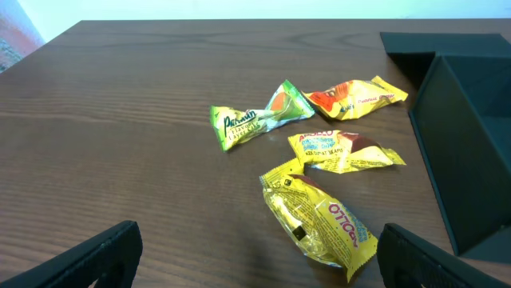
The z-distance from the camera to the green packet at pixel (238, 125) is 0.29 m.
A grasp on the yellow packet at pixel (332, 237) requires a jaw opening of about 0.05 m.
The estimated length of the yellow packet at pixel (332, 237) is 0.10 m.
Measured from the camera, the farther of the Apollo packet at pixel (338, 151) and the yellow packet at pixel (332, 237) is the Apollo packet.
